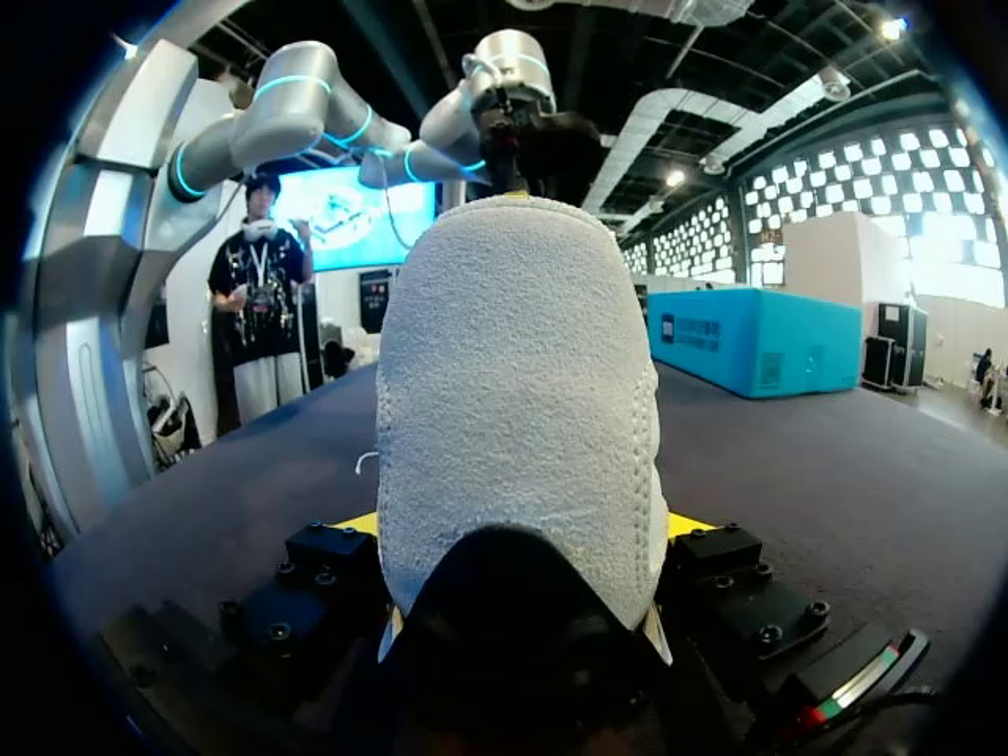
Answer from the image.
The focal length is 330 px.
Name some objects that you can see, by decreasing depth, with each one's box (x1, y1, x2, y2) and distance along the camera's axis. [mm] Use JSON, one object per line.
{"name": "large display screen", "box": [274, 167, 435, 271], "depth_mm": 1526}
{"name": "blue box", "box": [647, 288, 862, 398], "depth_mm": 348}

